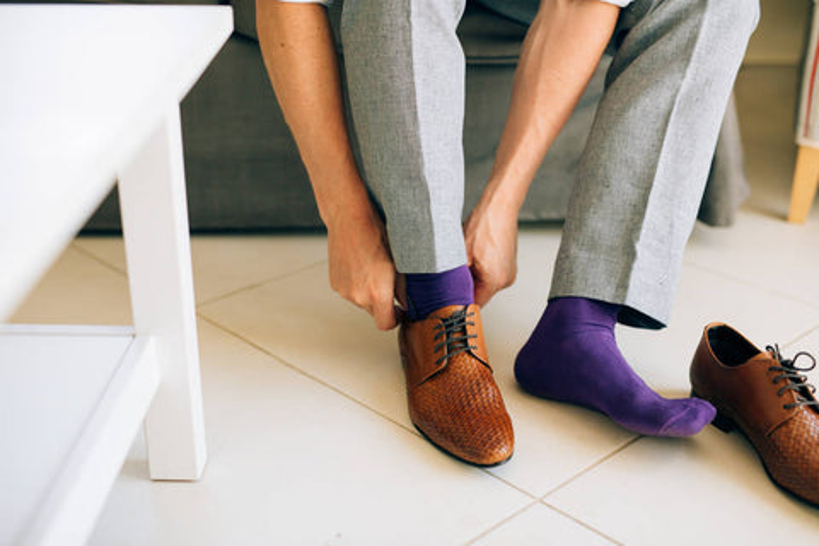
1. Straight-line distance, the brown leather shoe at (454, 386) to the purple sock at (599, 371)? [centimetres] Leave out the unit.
16.6
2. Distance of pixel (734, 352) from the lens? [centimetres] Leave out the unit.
148.6
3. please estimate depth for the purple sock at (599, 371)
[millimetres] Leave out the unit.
1445
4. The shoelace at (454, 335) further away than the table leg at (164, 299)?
Yes.
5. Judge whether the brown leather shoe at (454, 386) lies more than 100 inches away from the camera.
No.
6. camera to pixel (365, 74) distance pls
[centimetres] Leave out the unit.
141.7
